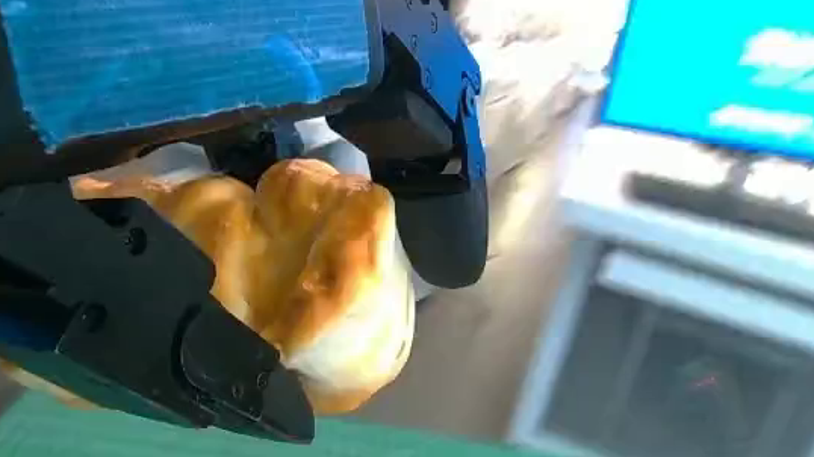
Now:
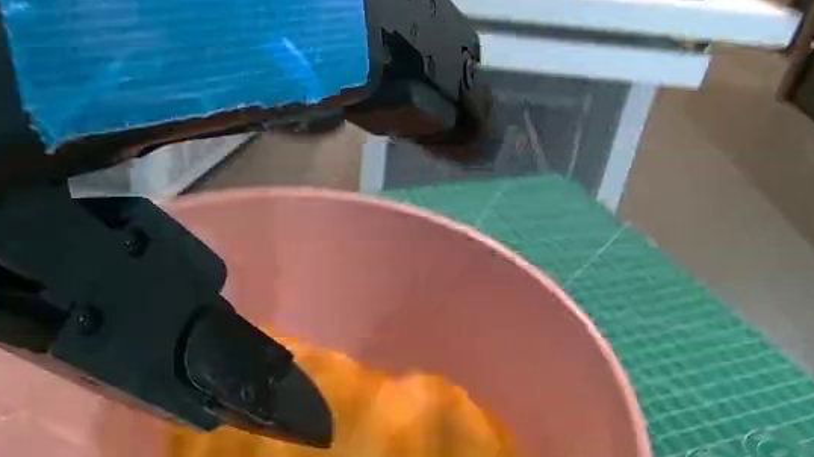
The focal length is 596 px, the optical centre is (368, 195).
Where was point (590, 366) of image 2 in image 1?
out of view
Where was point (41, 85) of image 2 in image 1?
on the gripper
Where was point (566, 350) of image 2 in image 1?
out of view
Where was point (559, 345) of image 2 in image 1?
out of view
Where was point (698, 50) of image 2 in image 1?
out of view
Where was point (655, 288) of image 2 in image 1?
out of view
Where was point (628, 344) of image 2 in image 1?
out of view
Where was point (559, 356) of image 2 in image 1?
out of view
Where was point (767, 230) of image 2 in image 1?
out of view
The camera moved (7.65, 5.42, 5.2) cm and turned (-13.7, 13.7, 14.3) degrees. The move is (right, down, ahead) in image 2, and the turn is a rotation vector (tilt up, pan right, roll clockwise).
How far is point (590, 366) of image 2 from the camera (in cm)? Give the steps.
In image 1: out of view, so can't triangulate
Estimated depth ≈ 18.0 cm
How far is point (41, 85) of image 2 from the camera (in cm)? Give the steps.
In image 1: it moves with the camera, so can't triangulate
Estimated depth ≈ 5.7 cm
